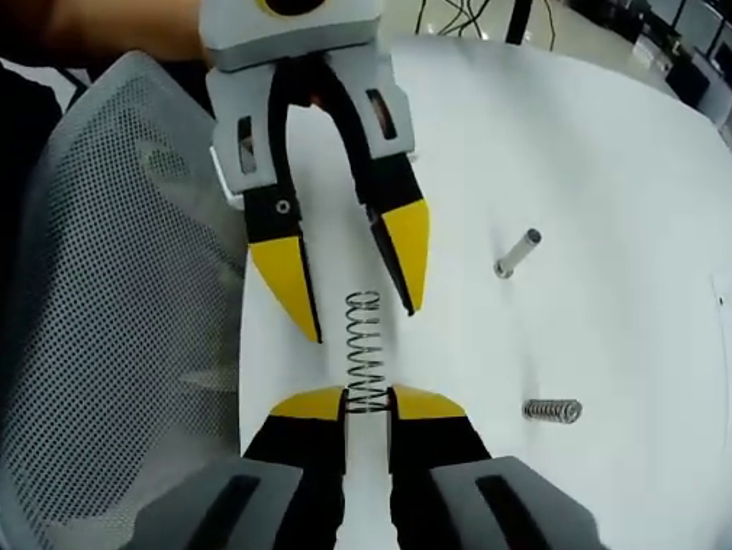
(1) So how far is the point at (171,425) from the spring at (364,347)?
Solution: Approx. 6.5 inches
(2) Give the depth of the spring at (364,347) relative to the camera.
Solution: Approx. 8.2 inches
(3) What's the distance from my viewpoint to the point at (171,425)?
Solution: Approx. 7.2 inches
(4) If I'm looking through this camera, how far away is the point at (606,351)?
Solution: Approx. 7.8 inches
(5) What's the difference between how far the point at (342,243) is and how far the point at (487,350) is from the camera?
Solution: Approx. 1.4 inches
